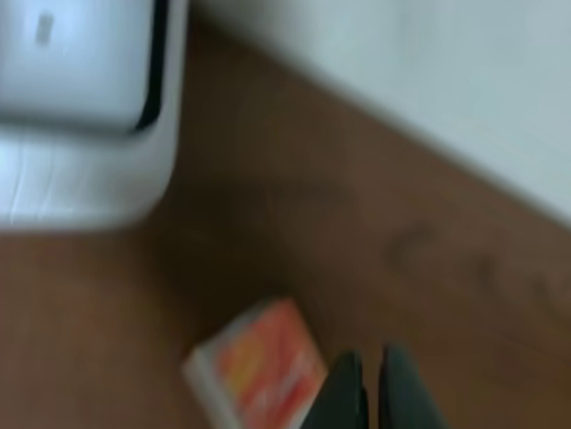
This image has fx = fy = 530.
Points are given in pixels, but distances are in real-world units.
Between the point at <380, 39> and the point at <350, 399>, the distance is 26 cm.
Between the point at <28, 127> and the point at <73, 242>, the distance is 8 cm.
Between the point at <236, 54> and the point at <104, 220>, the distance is 13 cm.
